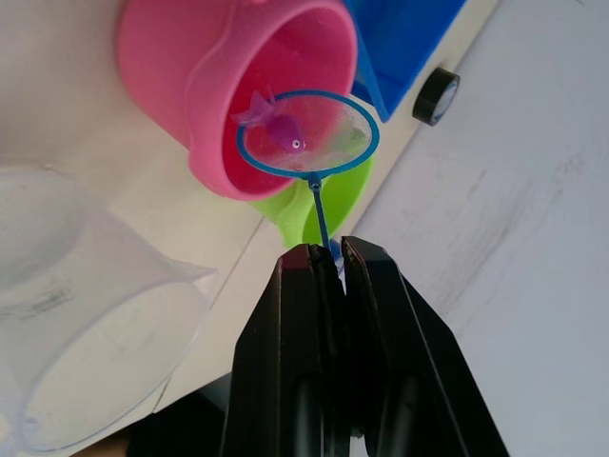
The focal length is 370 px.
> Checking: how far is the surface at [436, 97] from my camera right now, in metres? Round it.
That's 0.60 m.
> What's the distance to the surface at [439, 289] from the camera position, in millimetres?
Roughly 720 mm.
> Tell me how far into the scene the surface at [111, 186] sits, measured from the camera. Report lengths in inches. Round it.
Close to 9 in.
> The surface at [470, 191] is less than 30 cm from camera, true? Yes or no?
No.
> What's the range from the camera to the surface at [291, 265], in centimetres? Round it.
Maybe 8 cm.
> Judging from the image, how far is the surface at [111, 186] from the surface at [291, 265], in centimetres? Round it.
They're about 19 cm apart.
